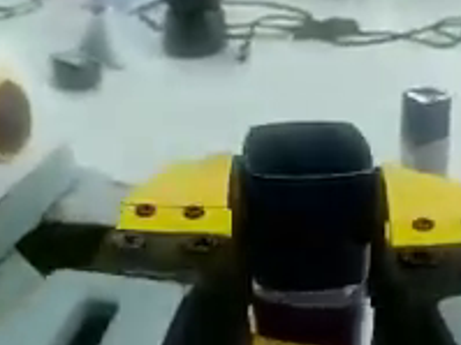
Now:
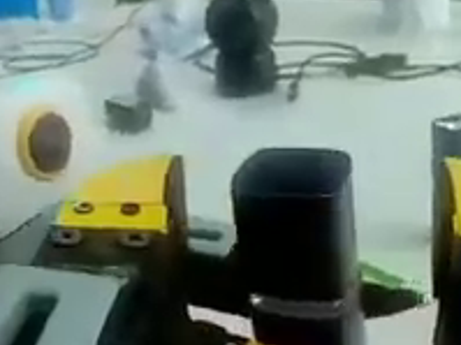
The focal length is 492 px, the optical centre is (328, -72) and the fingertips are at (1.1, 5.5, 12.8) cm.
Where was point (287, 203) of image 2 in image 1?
[299, 184]
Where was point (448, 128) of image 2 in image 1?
[419, 100]
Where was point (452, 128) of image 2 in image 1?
[424, 100]
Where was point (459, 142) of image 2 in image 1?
[432, 115]
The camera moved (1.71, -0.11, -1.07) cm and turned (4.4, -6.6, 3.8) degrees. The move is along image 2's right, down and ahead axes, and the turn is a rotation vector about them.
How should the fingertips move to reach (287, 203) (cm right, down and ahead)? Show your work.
Same point in image 1: (299, 184)
Lens distortion: significant, but it mostly cancels in the depth
Without the rotation = (299, 184) rotated by (-4.4, 6.6, -3.8) degrees = (375, 234)
Parallax in x = 375 - 287 = 88 px
Pixels from centre = 375 - 328 = 47 px
Depth = (focal length * move right - pixels from centre * move ahead) / parallax = (492 * 1.71 - 47 * (-1.07)) / 88 = (841.32 - (-50.29)) / 88 = 891.61 / 88 = 10.1 cm
Right of the camera ~ -1.0 cm
Down from the camera ~ 6.4 cm
Offset = (right, down, depth) - fingertips = (-1.0, 6.4, 10.1) - (1.1, 5.5, 12.8) = (-2.1, 0.9, -2.7) cm
Between the fingers? maybe
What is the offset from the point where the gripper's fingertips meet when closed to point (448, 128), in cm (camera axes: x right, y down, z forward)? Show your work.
Same point in image 1: (419, 100)
Lens distortion: too large to triangulate
Depth ~ 25.3 cm
Right of the camera ~ 6.7 cm
Down from the camera ~ 11.2 cm
Offset = (right, down, depth) - fingertips = (6.7, 11.2, 25.3) - (1.1, 5.5, 12.8) = (5.6, 5.7, 12.5) cm
Between the fingers? no
